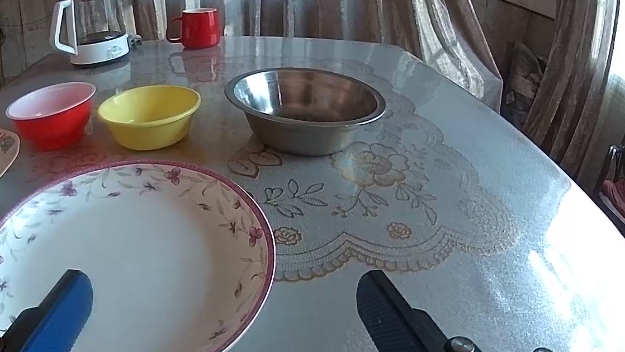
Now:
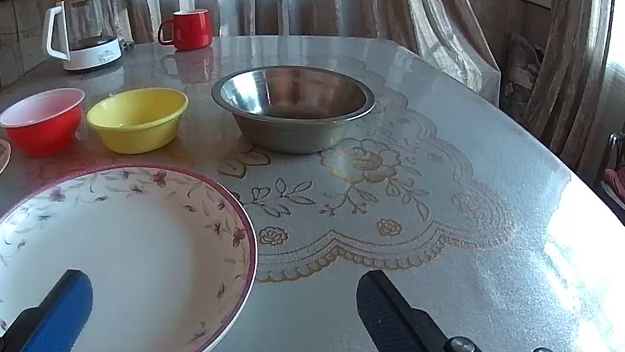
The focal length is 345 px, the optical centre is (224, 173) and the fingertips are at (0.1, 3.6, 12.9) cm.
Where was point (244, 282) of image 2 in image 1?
[263, 281]
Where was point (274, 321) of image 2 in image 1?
[290, 320]
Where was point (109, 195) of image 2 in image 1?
[122, 190]
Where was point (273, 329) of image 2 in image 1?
[289, 328]
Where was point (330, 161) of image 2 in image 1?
[340, 164]
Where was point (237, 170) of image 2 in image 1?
[249, 170]
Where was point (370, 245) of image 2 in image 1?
[382, 247]
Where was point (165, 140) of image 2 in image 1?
[177, 137]
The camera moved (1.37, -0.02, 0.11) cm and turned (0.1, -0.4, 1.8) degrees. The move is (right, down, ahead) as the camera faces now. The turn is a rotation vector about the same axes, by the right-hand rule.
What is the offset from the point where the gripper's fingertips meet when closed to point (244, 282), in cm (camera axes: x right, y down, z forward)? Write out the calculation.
In image 1: (263, 281)
Lens distortion: small
Without the rotation = (263, 281) rotated by (-0.1, 0.4, -1.8) degrees = (269, 280)
Parallax in x = 269 - 244 = 25 px
Pixels from centre = 269 - 224 = 45 px
Depth = (focal length * move right - pixels from centre * move ahead) / parallax = (345 * 1.37 - 45 * 0.11) / 25 = (472.65 - 4.95) / 25 = 467.7 / 25 = 18.7 cm
Right of the camera: about 1.1 cm
Down from the camera: about 6.1 cm
From the fingertips = (right, down, depth) - fingertips = (1.1, 6.1, 18.7) - (0.1, 3.6, 12.9) = (1.0, 2.5, 5.8) cm
Would closing now pinch that exact spot? no
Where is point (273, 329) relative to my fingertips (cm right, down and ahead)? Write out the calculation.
In image 1: (289, 328)
Lens distortion: too large to triangulate
Depth by eye: about 18.2 cm
Right of the camera: about 2.8 cm
Down from the camera: about 9.0 cm
From the fingertips = (right, down, depth) - fingertips = (2.8, 9.0, 18.2) - (0.1, 3.6, 12.9) = (2.7, 5.4, 5.3) cm
Would closing now pinch that exact spot? no
